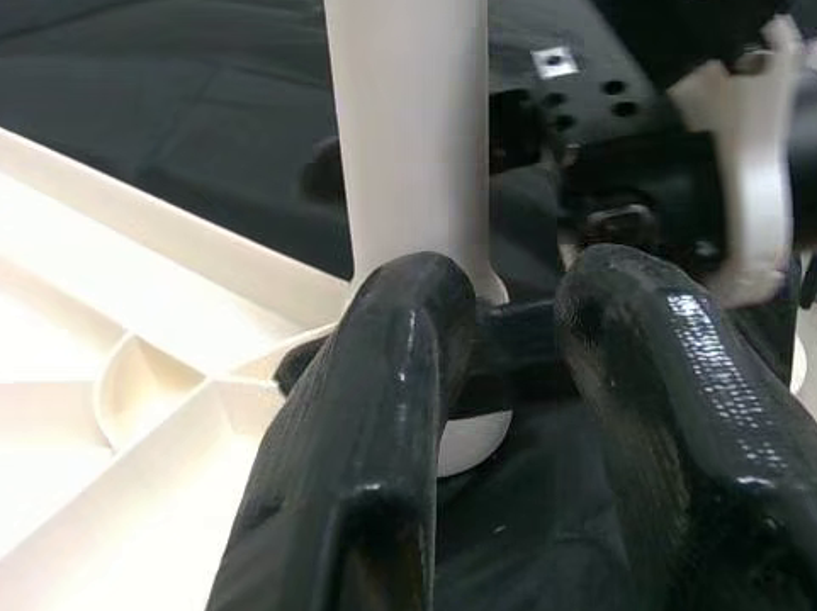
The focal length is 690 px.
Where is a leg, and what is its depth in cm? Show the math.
Pixel: (406, 39)
Endpoints: (334, 72), (487, 66)
Apparent size = sqrt((487 - 334)^2 + (72 - 66)^2) = 153 px
Physical size ≈ 3.3 cm
Depth = focal length * physical size / apparent size = 690 * 3.3 / 153 = 14.9 cm
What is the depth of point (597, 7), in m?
0.135
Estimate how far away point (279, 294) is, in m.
0.225
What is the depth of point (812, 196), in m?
0.162
